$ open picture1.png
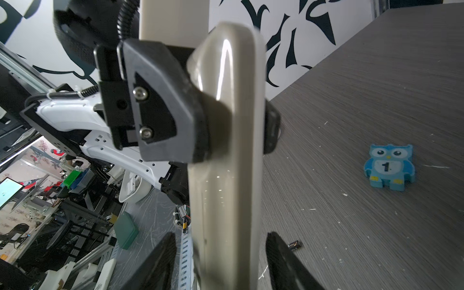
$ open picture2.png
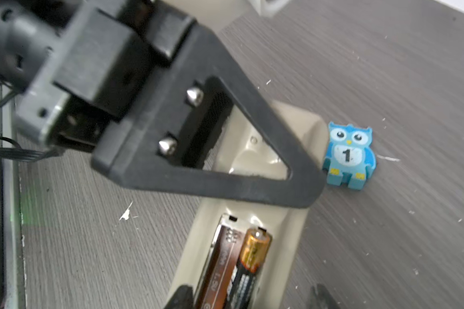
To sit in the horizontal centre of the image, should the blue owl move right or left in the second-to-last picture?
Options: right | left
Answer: left
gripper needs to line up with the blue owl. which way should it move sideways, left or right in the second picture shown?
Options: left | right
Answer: right
